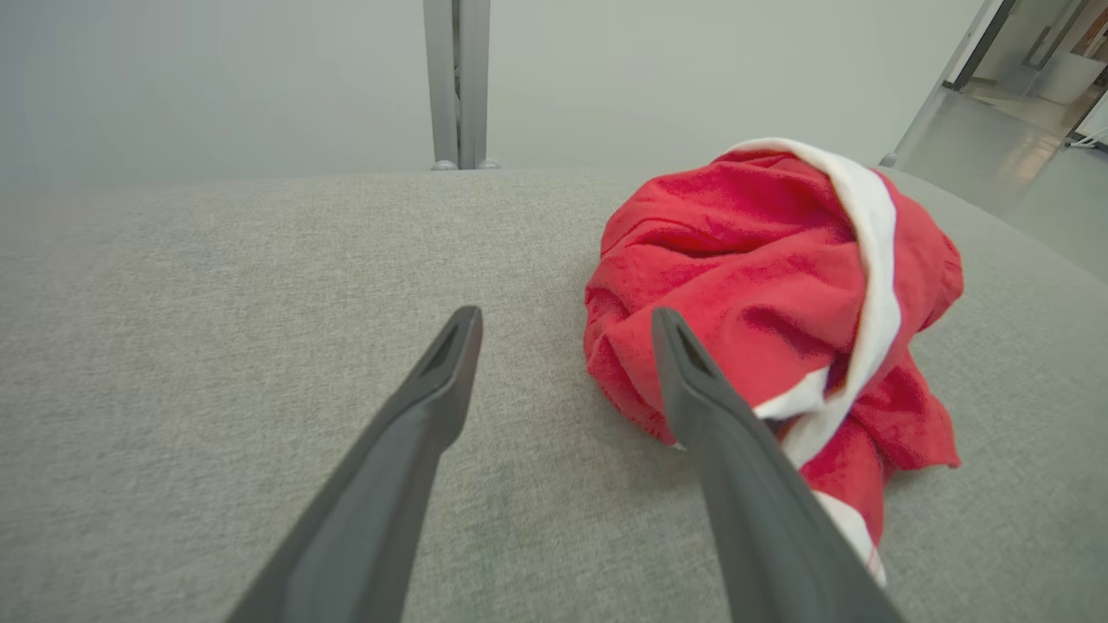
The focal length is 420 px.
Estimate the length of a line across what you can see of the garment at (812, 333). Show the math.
True span ≈ 15.7 cm
Opposite edges: (619, 209), (951, 423)
Apparent span = √((951 − 619)² + (423 − 209)²) = 395 px
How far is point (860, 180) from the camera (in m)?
0.151
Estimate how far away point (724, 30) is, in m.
0.616
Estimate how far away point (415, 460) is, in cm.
6.9
